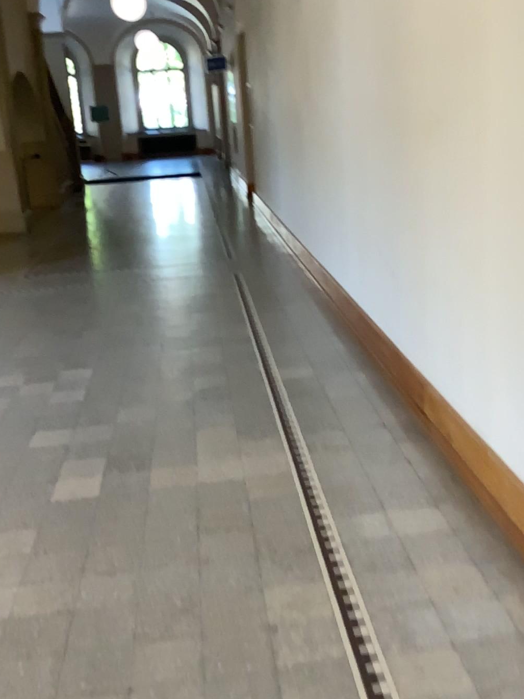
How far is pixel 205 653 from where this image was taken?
2.39 metres

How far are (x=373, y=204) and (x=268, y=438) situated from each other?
1489 millimetres

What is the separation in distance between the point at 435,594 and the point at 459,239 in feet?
4.35

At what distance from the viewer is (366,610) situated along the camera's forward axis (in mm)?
2515

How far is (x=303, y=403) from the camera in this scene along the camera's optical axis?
164 inches

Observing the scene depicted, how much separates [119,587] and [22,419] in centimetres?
175

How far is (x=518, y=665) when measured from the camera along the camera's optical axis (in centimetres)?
223

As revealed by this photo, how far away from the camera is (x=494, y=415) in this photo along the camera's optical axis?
118 inches

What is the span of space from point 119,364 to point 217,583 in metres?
2.45

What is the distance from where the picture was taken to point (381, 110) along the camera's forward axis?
406 centimetres

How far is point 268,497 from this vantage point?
10.7 ft

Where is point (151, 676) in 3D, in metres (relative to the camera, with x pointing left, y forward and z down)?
(0.30, 2.32, 0.89)

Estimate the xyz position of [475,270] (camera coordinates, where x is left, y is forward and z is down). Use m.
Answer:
(-0.78, 3.02, -0.29)

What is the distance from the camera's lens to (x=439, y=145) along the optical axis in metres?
3.25

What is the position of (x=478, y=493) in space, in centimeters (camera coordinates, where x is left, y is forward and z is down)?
(-80, 308, 53)

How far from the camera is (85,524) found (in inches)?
125
